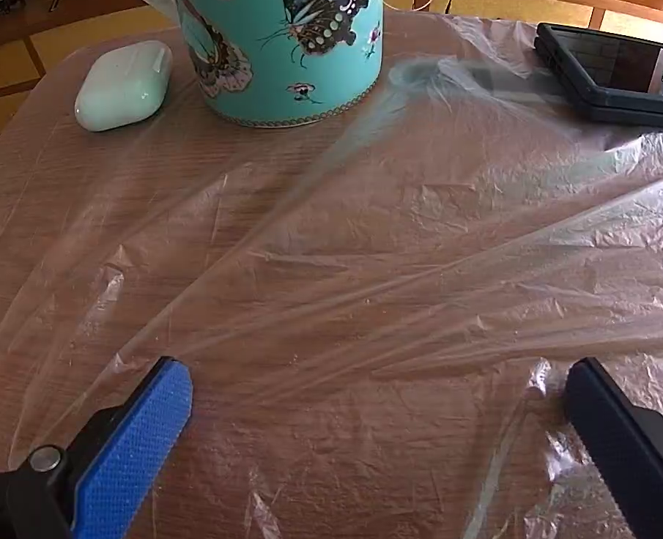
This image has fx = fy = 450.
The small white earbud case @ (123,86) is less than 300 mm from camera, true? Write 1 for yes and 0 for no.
1
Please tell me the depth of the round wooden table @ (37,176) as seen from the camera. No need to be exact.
173 mm
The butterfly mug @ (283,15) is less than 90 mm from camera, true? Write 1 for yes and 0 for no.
0
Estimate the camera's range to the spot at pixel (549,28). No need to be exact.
180 mm
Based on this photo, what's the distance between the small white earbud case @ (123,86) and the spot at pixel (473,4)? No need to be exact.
1000 mm
